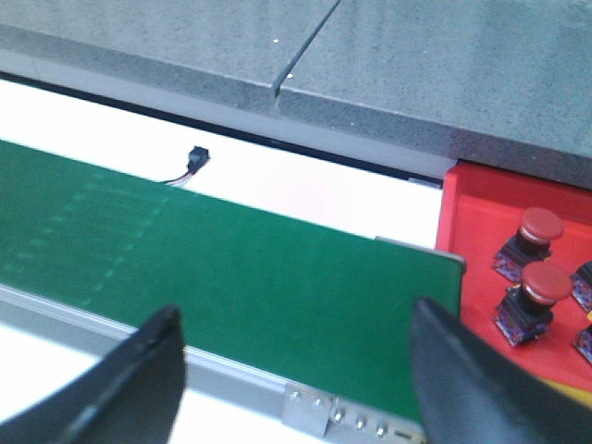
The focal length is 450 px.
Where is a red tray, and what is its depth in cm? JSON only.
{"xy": [484, 201], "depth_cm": 54.0}
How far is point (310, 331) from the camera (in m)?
0.34
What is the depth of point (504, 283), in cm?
45.7
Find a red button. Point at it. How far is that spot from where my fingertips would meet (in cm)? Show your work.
Where the fingertips would meet: at (304, 336), depth ≈ 11.7 cm
Red button: at (548, 284), depth ≈ 36.4 cm
Forward = object depth - fingertip depth = 36.4 - 11.7 = 24.7 cm
Right of the fingertips ≈ 19.9 cm
Down from the fingertips ≈ 2.6 cm
Total distance = sqrt(forward^2 + right^2 + down^2) = sqrt(24.7^2 + 19.9^2 + 2.6^2) = 31.8 cm
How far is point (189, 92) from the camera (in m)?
0.58
